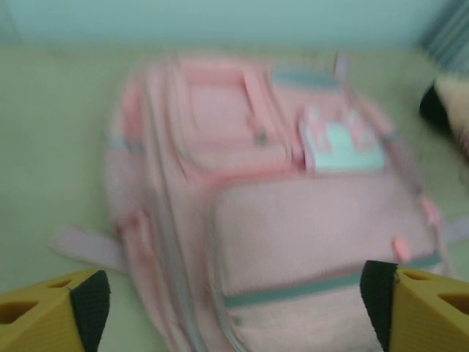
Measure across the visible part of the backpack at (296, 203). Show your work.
Physical size ≈ 34.6 cm
Endpoints: (109, 203), (433, 203)
Size in the image = 433 - 109 = 324 px
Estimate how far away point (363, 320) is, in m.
0.20
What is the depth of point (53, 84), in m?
0.38
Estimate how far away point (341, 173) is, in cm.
28.8
